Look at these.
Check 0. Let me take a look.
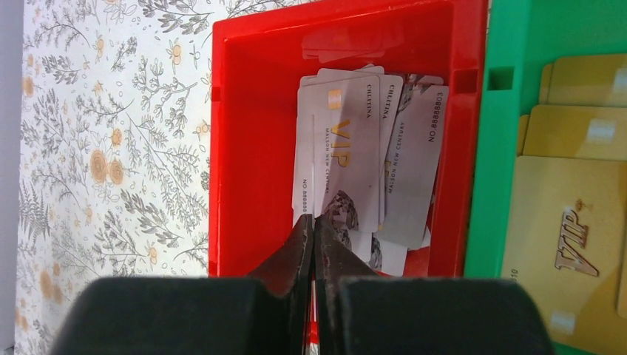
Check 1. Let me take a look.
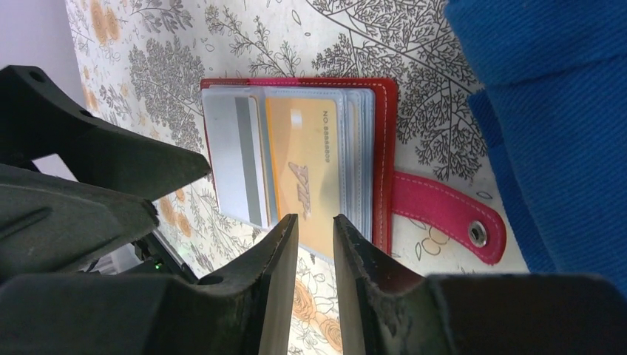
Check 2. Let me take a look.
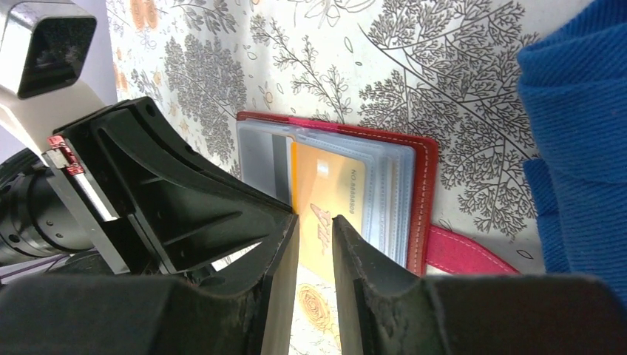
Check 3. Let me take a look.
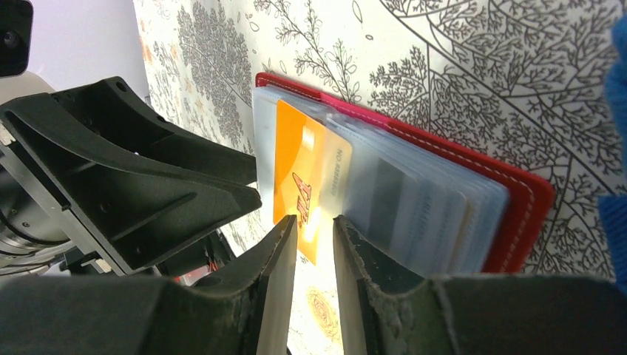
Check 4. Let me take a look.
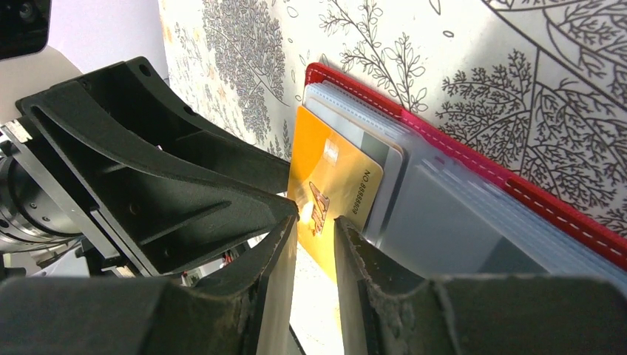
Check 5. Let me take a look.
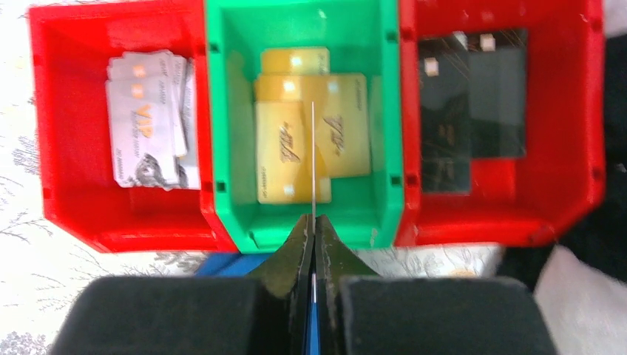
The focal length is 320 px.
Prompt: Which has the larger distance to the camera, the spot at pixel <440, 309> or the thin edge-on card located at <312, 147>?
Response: The thin edge-on card located at <312, 147> lies farther out.

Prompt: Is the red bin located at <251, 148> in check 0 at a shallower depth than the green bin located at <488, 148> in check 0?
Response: Nope

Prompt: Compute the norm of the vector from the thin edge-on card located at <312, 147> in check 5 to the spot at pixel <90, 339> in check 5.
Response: Estimated: 24.4cm.

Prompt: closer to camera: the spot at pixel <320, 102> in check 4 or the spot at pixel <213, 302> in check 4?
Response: The spot at pixel <213, 302> in check 4, it seems.

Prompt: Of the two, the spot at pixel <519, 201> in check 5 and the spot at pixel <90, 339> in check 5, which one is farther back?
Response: The spot at pixel <519, 201> in check 5 sits farther back.

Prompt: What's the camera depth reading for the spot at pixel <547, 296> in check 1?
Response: Estimated at 3.2cm.

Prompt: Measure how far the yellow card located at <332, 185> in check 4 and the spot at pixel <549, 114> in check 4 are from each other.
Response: My estimate is 8.8cm.

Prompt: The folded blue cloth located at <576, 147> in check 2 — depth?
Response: It's 7.8cm away.

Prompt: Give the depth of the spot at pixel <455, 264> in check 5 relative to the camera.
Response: It's 27.9cm away.

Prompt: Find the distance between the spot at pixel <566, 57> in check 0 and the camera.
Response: 14.2cm.

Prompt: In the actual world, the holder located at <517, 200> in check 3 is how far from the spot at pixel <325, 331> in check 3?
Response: That's roughly 18.0cm.

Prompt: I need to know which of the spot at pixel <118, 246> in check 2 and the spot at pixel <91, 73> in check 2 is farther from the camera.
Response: The farther one is the spot at pixel <91, 73> in check 2.

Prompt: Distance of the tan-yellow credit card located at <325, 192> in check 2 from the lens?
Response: 18.3cm, roughly.

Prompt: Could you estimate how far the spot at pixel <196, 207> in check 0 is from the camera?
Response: Maybe 29.0cm.

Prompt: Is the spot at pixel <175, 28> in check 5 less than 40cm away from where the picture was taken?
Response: Yep

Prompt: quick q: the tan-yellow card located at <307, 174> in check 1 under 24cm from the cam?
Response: Yep

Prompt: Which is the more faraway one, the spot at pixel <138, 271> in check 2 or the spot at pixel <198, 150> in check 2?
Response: It would be the spot at pixel <198, 150> in check 2.

